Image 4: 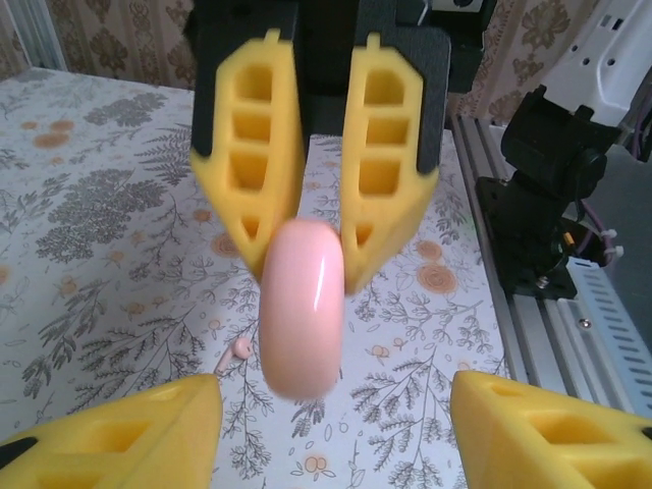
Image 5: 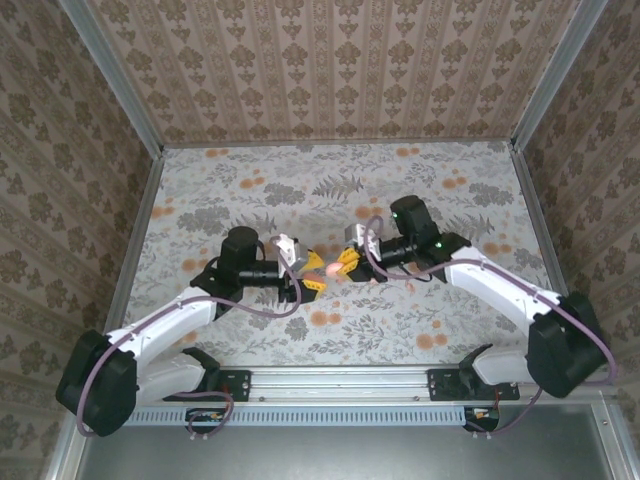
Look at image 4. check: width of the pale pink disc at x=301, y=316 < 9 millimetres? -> no
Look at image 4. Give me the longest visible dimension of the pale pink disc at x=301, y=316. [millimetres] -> 45 millimetres
